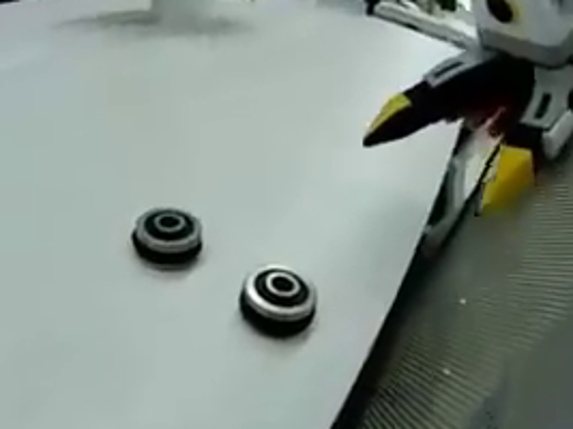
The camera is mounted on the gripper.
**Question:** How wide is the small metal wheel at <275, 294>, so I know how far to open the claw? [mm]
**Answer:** Around 43 mm.

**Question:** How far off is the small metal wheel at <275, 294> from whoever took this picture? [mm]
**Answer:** Around 250 mm.

